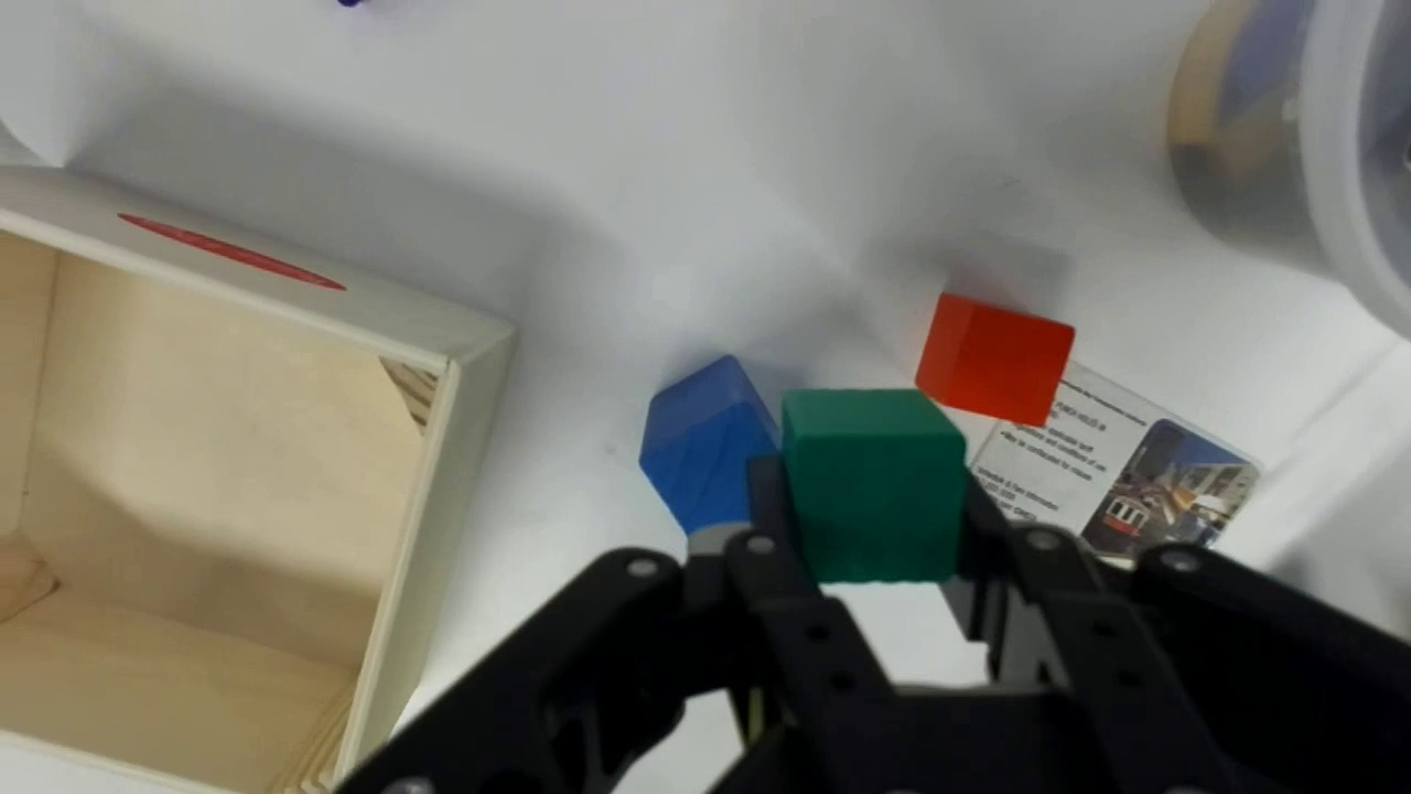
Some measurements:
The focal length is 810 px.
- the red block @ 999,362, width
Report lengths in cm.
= 3.9
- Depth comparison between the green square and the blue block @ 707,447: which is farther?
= blue block
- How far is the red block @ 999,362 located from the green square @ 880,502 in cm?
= 9.0
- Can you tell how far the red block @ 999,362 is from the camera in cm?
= 21.4
